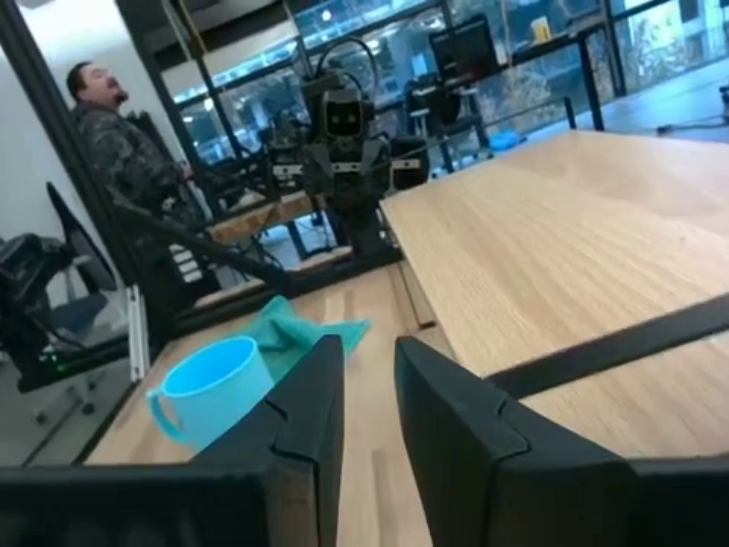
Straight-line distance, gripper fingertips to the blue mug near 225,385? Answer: 11.8 in
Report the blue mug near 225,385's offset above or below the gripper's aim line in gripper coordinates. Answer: down by 6.4 in
